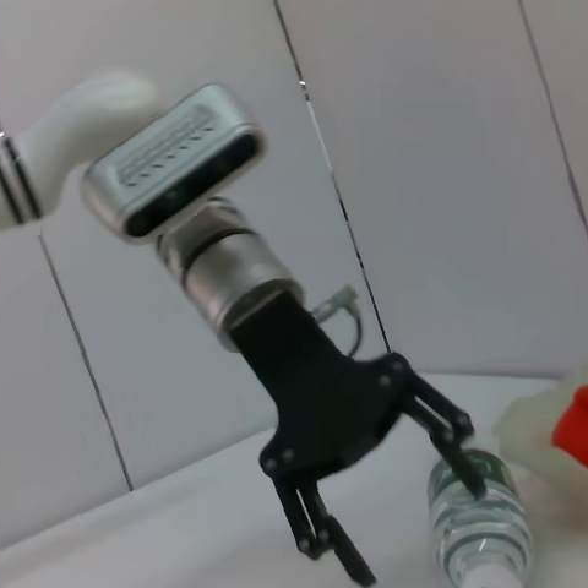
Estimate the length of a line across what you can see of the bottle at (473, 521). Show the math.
Actual size ≈ 5.6 cm
Endpoints: (431, 527), (525, 514)
Size in the image = sqrt((525 - 431)^2 + (527 - 514)^2) = 95 px
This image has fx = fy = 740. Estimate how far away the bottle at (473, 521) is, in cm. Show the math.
Depth = focal length * actual size / size in the image = 740 * 5.6 / 95 = 43.6 cm
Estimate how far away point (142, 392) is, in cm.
93.6
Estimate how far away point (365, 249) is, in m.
1.043
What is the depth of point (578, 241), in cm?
73.9
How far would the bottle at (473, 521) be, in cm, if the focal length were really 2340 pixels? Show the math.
Depth = focal length * actual size / size in the image = 2340 * 5.6 / 95 = 137.9 cm
